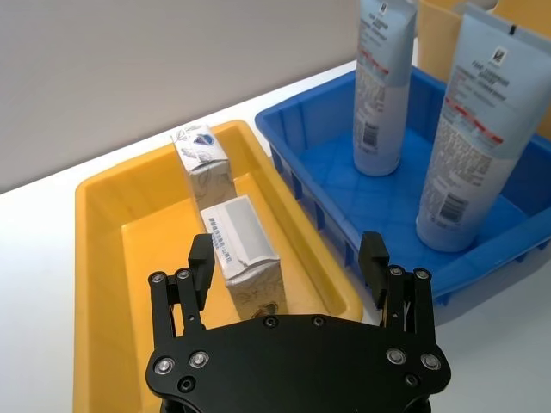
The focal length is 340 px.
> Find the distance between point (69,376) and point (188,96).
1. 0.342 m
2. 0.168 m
1
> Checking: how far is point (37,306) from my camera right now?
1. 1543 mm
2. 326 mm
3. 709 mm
2
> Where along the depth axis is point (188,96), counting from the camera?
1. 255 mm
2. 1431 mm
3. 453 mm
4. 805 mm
3
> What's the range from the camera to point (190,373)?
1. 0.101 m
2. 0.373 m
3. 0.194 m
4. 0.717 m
1
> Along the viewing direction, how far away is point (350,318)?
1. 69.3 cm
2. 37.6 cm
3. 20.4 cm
3
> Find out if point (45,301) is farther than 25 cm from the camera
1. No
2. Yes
2
